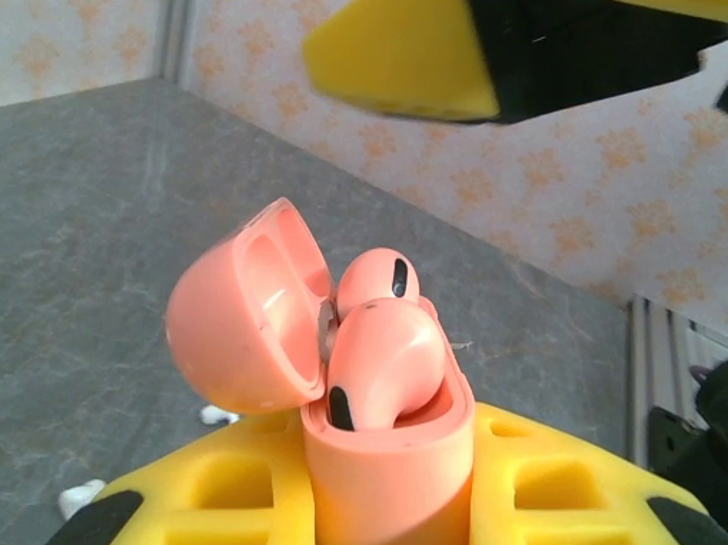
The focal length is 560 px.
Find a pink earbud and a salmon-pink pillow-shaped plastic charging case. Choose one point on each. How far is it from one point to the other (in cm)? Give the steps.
Pink earbud: at (386, 366), depth ≈ 6.4 cm
Salmon-pink pillow-shaped plastic charging case: at (243, 309), depth ≈ 5.7 cm
Difference in the image plane ≈ 1.6 cm
Depth difference = 6.4 - 5.7 = 0.7 cm
Distance = √(difference in the image plane² + depth difference²) = √(1.6² + 0.7²) = 1.7 cm
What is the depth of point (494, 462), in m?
0.067
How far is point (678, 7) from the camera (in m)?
0.084
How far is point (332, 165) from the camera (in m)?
0.737
